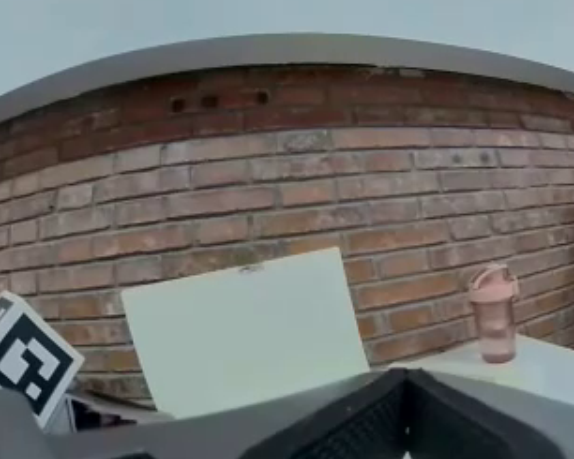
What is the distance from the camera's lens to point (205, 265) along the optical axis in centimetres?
60.5

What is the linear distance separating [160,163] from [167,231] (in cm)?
14.7

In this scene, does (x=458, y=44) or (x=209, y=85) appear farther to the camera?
(x=209, y=85)

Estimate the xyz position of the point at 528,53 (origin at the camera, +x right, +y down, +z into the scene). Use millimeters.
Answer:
(557, -472, 464)

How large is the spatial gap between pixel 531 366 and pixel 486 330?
10.9cm

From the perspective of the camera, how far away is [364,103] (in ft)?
2.050

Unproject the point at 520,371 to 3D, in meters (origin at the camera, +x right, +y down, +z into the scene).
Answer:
(0.371, 0.256, 0.334)

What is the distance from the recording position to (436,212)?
0.573 meters

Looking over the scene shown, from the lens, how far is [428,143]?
1.960ft

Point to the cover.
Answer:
(244, 325)

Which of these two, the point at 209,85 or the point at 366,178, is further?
the point at 209,85

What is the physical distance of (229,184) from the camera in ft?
2.053

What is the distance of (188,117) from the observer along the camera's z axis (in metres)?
0.656

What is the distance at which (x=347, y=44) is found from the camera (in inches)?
20.88

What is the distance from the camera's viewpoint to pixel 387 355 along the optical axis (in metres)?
0.541

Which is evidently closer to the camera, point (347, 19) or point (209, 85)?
point (347, 19)

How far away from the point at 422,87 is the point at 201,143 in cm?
54.5

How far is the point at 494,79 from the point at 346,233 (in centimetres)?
63.5
